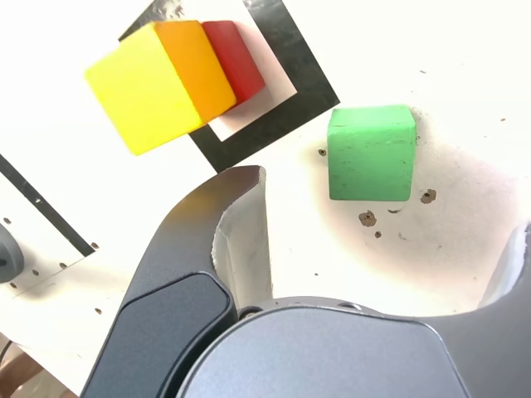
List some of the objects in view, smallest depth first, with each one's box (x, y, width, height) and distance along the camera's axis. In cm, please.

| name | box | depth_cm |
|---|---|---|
| yellow cube | [86, 21, 150, 134] | 12.2 |
| green cube | [328, 105, 89, 96] | 15.6 |
| red block | [202, 21, 63, 85] | 16.3 |

